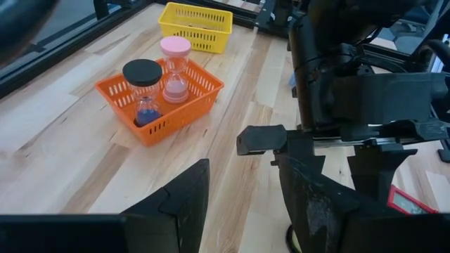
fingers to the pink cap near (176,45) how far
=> That's about 27.0 cm.
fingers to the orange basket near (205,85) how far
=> That's about 28.4 cm.
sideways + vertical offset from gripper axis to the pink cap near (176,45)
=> The gripper should go 8.3 cm to the left and 5.7 cm up.
